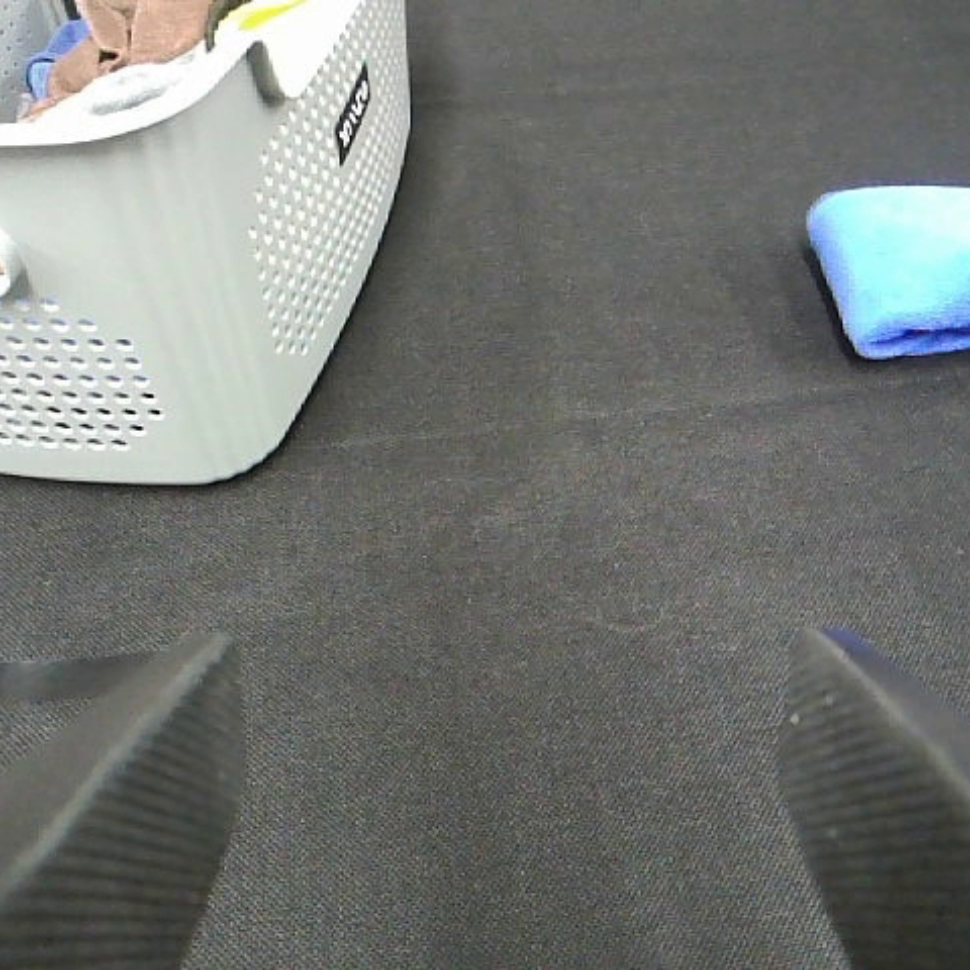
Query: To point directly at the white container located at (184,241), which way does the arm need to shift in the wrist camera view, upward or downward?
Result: Up.
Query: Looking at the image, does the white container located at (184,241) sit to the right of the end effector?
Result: No.
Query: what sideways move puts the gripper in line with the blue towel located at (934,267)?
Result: Right by 0.206 metres.
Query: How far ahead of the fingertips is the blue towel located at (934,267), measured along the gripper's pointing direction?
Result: About 0.371 metres.
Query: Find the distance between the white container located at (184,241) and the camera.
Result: About 0.349 metres.
